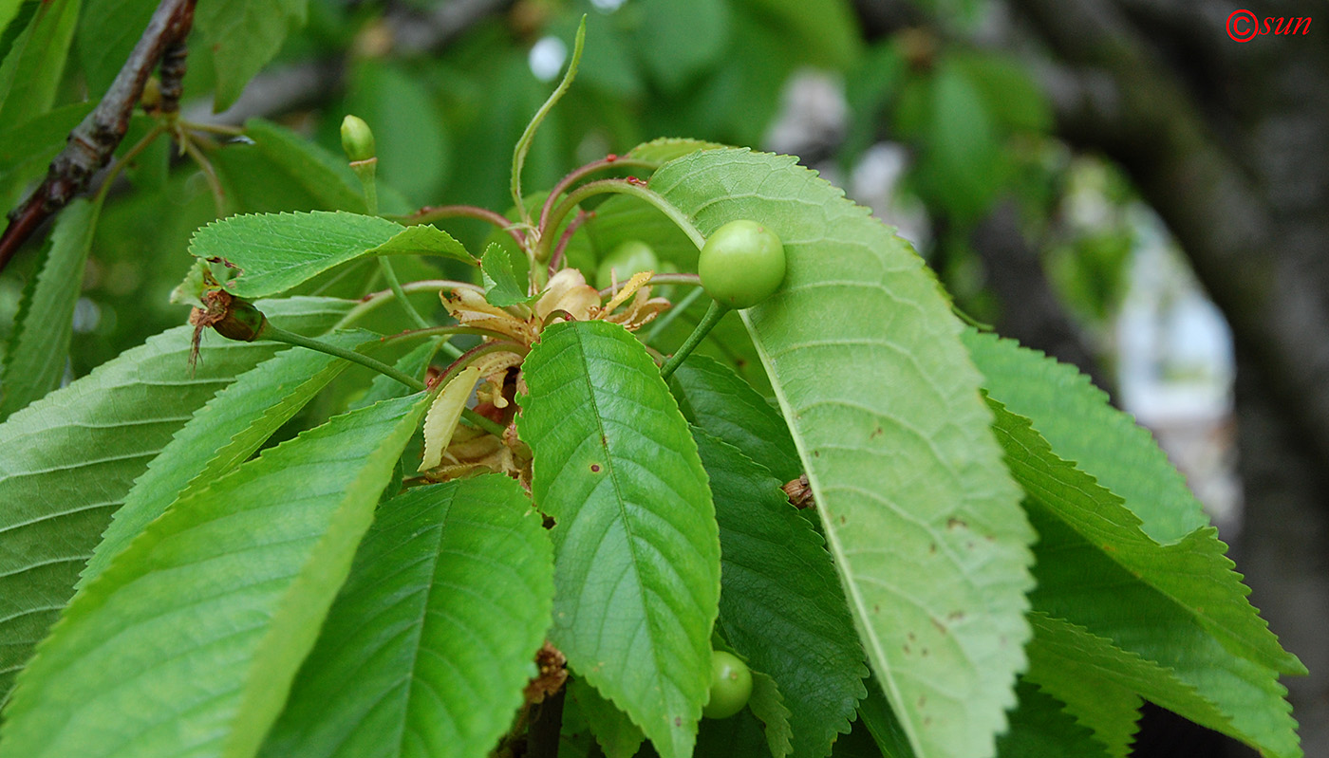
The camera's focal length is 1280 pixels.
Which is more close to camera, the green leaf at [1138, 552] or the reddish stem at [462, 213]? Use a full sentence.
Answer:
Weighing the green leaf at [1138, 552] against the reddish stem at [462, 213] for camera distance, the nearer is the green leaf.
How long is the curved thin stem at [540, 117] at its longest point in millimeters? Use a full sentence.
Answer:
The length of the curved thin stem at [540, 117] is about 27 mm.
